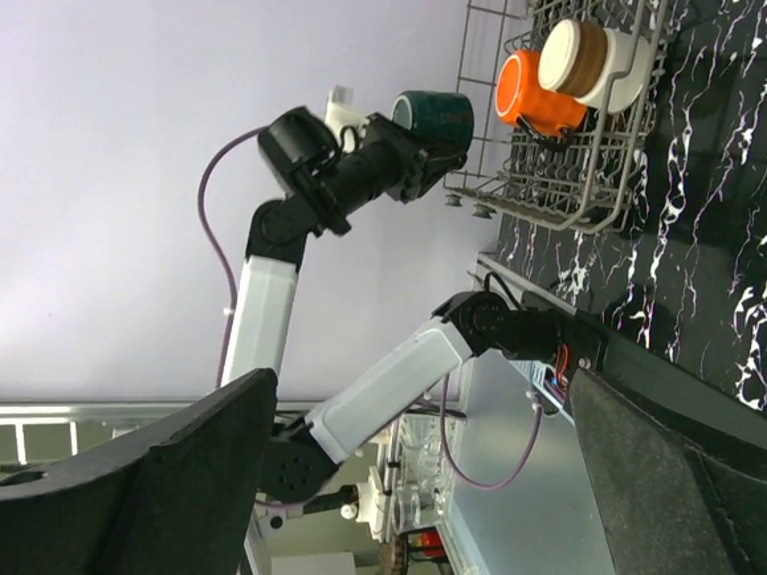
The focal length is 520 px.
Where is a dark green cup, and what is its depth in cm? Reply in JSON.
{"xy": [433, 115], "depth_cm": 63.5}
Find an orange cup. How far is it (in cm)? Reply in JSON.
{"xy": [551, 113], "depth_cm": 58.8}
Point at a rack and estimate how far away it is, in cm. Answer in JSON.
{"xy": [539, 176], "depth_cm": 71.1}
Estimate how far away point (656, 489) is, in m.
0.094
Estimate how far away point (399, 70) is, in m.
0.791
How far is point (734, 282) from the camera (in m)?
0.407
